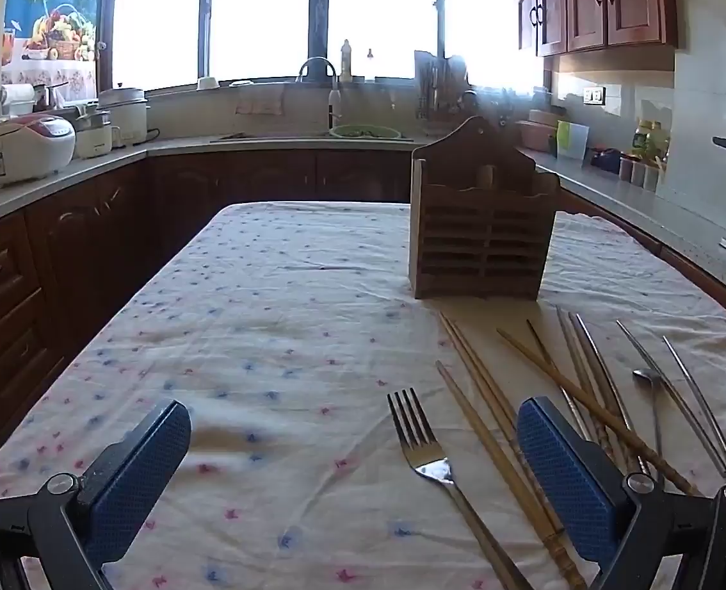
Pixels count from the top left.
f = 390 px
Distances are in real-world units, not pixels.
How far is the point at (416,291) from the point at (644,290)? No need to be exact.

Approximately 33 centimeters.

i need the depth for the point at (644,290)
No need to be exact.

It's roughly 44 centimeters from the lens.

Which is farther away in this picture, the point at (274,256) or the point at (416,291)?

The point at (274,256) lies farther out.

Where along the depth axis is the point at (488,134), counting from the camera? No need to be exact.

39 centimeters or so.

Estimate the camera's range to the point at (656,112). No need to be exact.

Roughly 105 centimeters.

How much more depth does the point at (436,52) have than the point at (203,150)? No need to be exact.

I'd say 47 centimeters.

